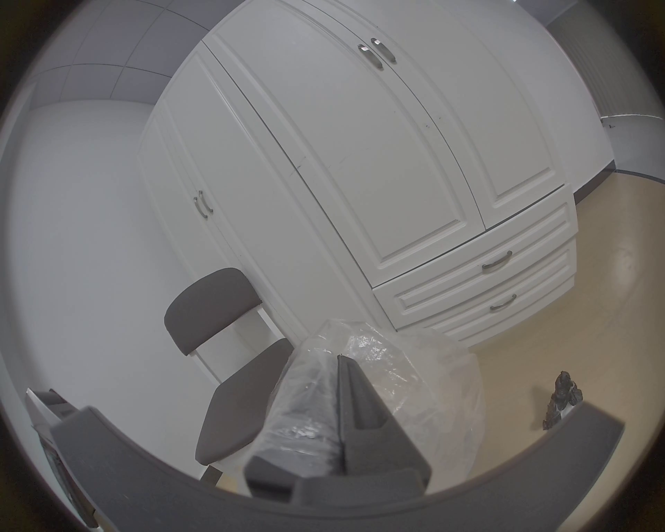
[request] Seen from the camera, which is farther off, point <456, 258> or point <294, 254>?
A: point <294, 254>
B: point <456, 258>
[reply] A
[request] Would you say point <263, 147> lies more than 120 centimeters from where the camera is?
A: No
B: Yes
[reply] A
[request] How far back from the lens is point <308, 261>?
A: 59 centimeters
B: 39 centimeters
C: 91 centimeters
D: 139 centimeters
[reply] A
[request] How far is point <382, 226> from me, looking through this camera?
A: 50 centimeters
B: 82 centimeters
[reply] A
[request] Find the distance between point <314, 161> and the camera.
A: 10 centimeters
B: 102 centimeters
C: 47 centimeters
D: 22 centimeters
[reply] C
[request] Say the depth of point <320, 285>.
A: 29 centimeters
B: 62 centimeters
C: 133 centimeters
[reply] B
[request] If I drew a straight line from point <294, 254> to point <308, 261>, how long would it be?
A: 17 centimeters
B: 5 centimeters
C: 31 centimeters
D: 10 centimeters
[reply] B
